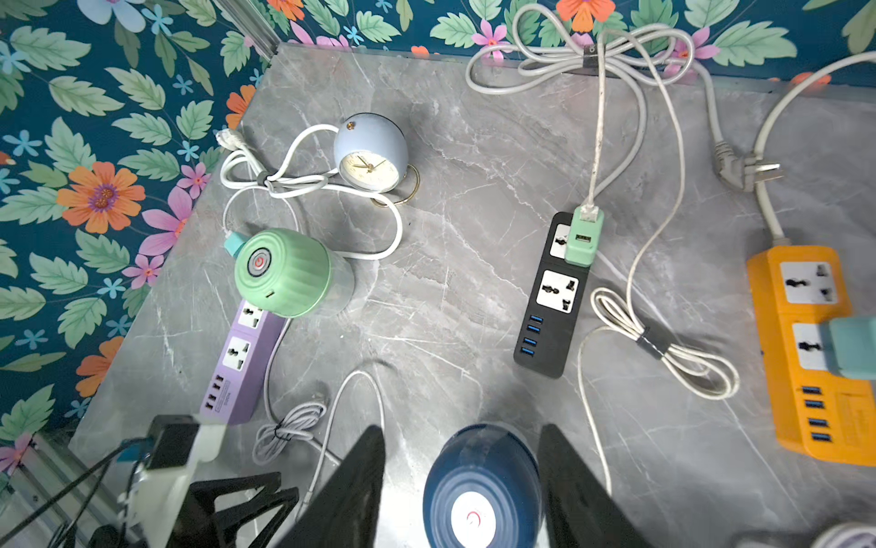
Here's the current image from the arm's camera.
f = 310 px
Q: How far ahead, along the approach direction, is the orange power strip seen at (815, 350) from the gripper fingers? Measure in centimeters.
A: 12.9 cm
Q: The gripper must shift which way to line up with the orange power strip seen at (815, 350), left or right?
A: Right
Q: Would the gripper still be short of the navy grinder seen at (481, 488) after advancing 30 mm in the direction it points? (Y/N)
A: Y
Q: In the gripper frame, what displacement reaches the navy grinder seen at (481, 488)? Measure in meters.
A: Right by 0.019 m, then down by 0.129 m, then forward by 0.060 m
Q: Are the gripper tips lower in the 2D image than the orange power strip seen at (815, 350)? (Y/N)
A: Y
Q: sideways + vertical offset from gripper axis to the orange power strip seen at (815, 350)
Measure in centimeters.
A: Right by 28.7 cm, then down by 7.7 cm
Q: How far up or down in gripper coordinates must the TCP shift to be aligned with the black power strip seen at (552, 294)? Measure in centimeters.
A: Down by 7.4 cm
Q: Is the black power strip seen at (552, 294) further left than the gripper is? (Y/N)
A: N
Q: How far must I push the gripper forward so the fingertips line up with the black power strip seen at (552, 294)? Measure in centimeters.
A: 20.3 cm
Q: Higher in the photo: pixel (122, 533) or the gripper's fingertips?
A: The gripper's fingertips
